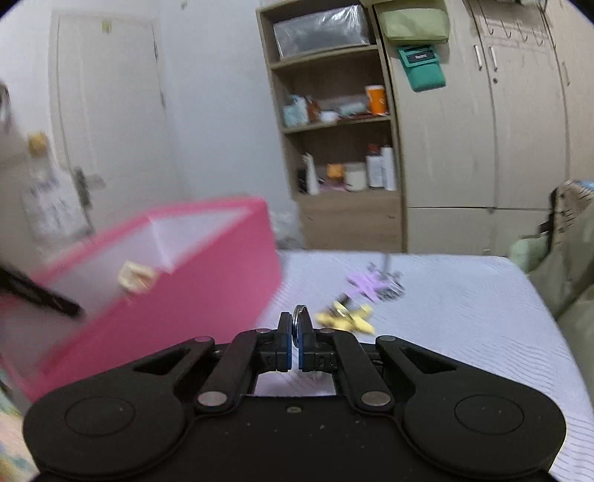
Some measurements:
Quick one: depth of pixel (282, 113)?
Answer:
about 112.3 cm
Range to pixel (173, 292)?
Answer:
about 17.9 cm
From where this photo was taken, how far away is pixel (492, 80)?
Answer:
about 69.9 cm
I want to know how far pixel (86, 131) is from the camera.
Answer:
about 104.0 cm
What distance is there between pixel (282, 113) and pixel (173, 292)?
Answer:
about 114.5 cm
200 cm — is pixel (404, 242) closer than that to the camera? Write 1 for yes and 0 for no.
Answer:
1
